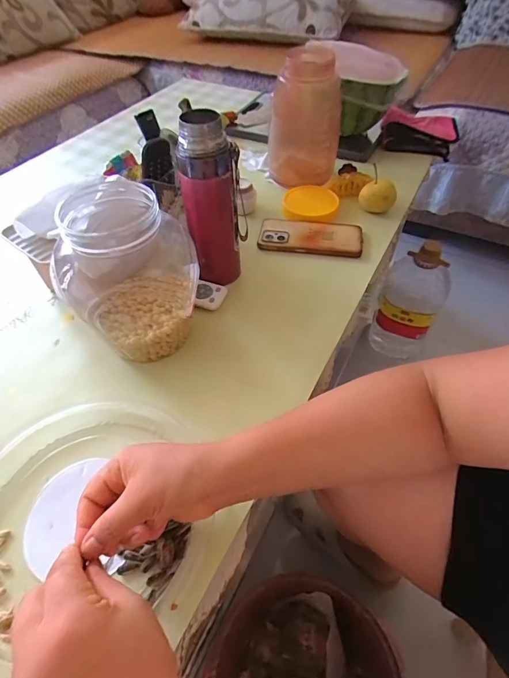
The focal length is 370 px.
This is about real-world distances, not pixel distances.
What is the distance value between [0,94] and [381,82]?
3.956 feet

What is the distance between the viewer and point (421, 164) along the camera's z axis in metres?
0.759

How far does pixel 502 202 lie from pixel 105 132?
3.733 feet

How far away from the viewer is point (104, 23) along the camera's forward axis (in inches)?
64.37

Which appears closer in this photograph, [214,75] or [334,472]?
[334,472]

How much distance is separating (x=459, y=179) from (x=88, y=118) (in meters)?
1.246

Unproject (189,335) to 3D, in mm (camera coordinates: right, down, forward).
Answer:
(-83, -4, 478)

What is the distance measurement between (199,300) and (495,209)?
3.678 ft

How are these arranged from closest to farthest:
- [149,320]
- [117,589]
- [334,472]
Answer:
[117,589], [334,472], [149,320]

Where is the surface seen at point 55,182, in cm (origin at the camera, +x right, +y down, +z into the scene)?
(-40.0, -31.5, 75.1)

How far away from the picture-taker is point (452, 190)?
1161mm

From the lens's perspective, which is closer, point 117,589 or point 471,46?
point 117,589

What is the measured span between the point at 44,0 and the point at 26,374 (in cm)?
179.4

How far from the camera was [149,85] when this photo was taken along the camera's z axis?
1446 millimetres

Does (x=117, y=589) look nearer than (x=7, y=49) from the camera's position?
Yes

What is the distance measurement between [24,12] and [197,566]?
1.950 meters

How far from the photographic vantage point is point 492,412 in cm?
28.0

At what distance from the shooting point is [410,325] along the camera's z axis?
0.938m

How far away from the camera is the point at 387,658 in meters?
0.458

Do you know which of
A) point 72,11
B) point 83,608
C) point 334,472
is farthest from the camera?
point 72,11

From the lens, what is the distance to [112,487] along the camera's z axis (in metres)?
0.294

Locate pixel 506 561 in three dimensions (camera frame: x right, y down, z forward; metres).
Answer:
(0.287, 0.254, 0.426)

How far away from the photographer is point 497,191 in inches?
43.89
